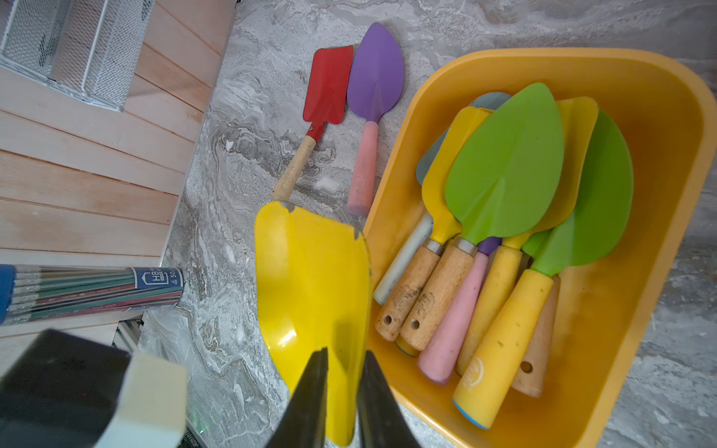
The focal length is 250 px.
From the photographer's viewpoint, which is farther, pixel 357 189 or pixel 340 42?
pixel 340 42

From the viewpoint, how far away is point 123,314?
0.534 meters

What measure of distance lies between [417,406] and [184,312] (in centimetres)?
41.3

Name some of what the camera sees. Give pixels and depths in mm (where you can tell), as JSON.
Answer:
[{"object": "yellow-orange plastic storage box", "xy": [659, 136]}, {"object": "red flat shovel", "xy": [328, 85], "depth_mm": 330}]

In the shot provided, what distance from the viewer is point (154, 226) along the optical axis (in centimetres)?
54.3

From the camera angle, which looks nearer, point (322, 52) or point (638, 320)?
point (638, 320)

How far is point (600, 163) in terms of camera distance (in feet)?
0.513

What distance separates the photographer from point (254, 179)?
0.390m

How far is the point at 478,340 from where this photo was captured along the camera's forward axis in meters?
0.185

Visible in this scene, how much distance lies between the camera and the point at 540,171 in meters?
0.170

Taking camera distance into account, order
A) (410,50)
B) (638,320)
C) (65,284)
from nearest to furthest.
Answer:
(638,320) < (410,50) < (65,284)

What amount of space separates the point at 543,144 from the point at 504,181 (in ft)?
0.102

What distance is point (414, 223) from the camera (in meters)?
0.253

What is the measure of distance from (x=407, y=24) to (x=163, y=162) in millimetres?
520

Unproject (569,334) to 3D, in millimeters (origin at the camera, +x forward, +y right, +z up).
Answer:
(180, 162, -76)

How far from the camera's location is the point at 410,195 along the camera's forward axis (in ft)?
0.802

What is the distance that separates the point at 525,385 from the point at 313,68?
38.1 centimetres

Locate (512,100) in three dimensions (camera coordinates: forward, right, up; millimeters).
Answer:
(179, 120, 80)
